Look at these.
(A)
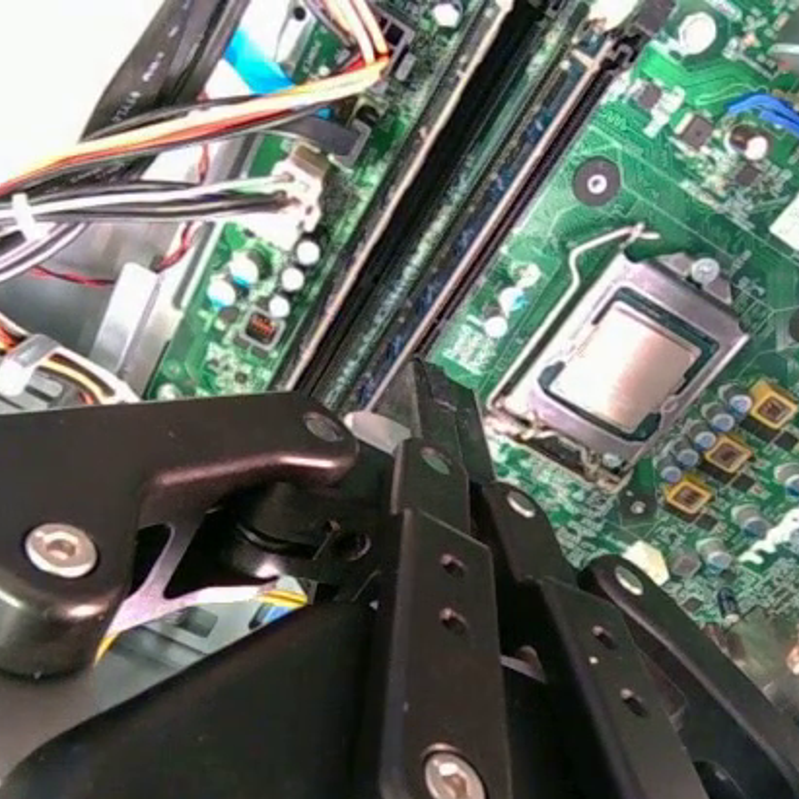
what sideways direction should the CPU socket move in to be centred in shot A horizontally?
left
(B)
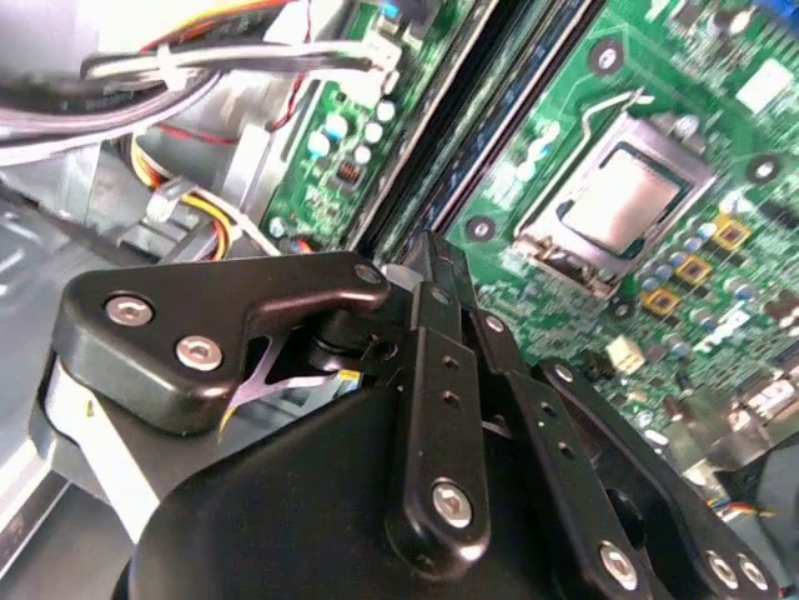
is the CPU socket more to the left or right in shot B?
right
